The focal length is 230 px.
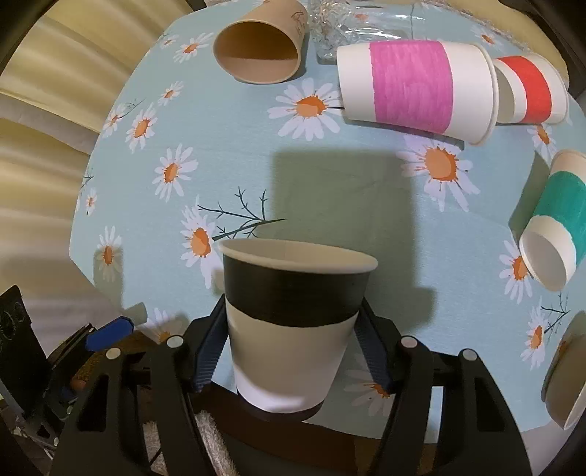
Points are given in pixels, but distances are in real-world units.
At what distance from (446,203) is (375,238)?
57 millimetres

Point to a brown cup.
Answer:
[256, 44]

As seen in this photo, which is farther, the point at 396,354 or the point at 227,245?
the point at 227,245

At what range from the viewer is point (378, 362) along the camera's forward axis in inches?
2.85

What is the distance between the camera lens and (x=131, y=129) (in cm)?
20.7

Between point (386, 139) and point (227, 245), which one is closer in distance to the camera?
point (227, 245)

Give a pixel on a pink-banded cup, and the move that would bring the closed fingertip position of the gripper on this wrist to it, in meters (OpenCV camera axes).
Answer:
(414, 88), offset (0.064, -0.117, -0.046)

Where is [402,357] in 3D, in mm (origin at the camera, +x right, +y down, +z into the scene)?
(41, 41, 67)

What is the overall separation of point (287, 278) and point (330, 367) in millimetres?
51

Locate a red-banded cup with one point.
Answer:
(531, 92)

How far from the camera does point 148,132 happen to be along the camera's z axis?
7.72 inches

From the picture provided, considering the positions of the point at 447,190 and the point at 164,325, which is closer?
the point at 447,190

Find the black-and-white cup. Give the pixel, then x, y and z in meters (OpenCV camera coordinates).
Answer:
(293,326), at (0.001, 0.029, 0.075)

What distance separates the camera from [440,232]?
12.3 cm

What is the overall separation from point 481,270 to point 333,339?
0.120 metres

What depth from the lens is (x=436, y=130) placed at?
0.103 metres

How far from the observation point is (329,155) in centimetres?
14.5

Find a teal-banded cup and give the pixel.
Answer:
(553,220)

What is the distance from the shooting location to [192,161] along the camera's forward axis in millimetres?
173

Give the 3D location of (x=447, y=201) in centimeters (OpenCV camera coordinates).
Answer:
(10.5, -2.8, 12.3)

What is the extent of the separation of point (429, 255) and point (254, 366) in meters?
0.120

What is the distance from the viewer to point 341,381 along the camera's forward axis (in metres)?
0.133
